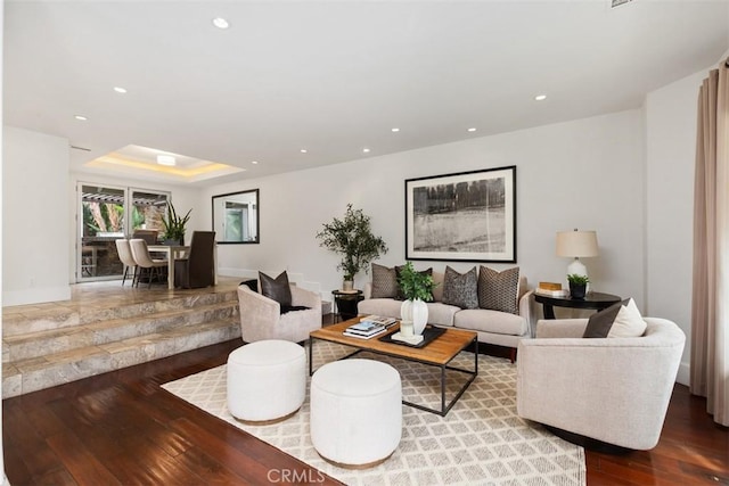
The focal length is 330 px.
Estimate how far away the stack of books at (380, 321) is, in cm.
344.1
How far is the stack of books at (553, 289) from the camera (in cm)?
353.7
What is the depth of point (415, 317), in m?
2.96
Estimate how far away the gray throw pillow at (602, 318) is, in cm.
223.2
